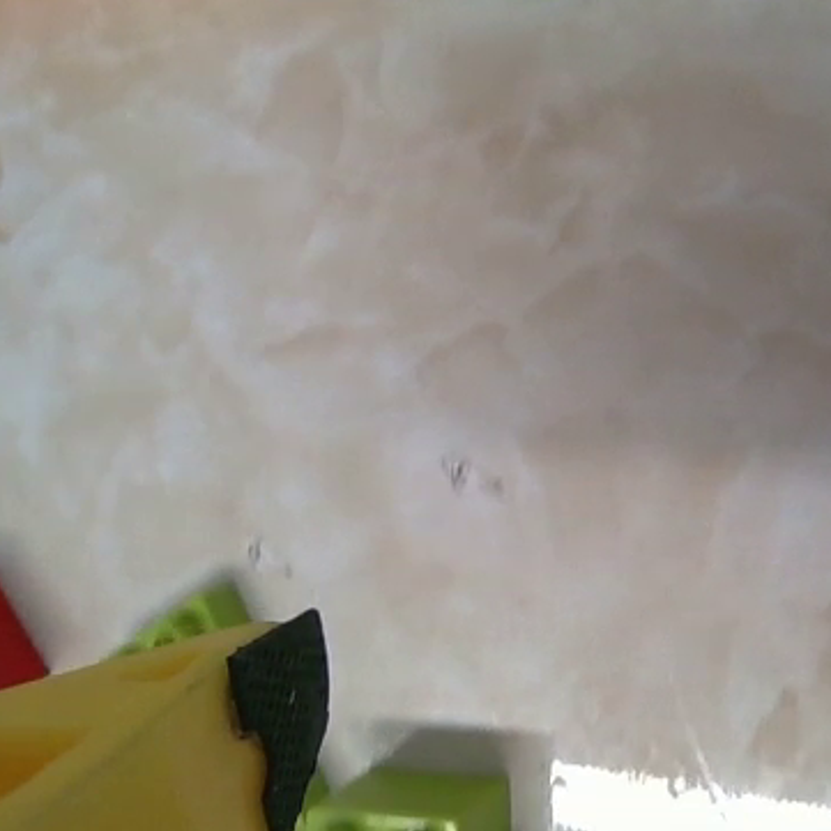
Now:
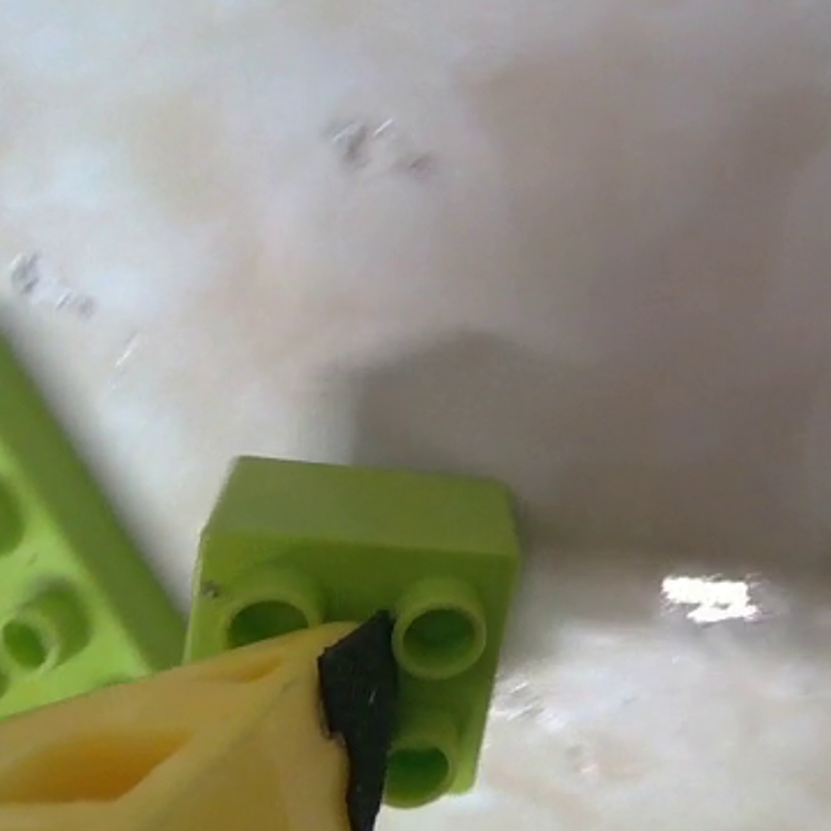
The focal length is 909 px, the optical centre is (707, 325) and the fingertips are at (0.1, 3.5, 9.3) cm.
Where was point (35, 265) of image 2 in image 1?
[260, 545]
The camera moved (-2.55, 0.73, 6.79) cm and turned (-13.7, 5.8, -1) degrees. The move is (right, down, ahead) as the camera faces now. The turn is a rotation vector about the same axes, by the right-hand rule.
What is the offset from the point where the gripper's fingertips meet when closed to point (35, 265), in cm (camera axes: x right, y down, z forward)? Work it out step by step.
In image 1: (260, 545)
Lens distortion: small
With the camera's turn undone = (260, 545) rotated by (13.7, -5.8, 1) degrees = (152, 321)
Shift in x = 152 − 35 = 117 px
Pixels from centre = 152 − 707 = -555 px
Depth = (focal length × move right − pixels from centre × move ahead) / shift = (909 × (-2.55) − (-555) × 6.79) / 117 = (-2317.95 − (-3768.45)) / 117 = 1450.5 / 117 = 12.4 cm
Right of the camera = (x − centre x) × depth / focal length = (35 − 707) × 12.4 / 909 = -9.2 cm
Down from the camera = (y − centre y) × depth / focal length = (265 − 325) × 12.4 / 909 = -0.8 cm
Offset = (right, down, depth) − fingertips = (-9.2, -0.8, 12.4) − (0.1, 3.5, 9.3) = (-9.3, -4.3, 3.1) cm
Between the fingers? no
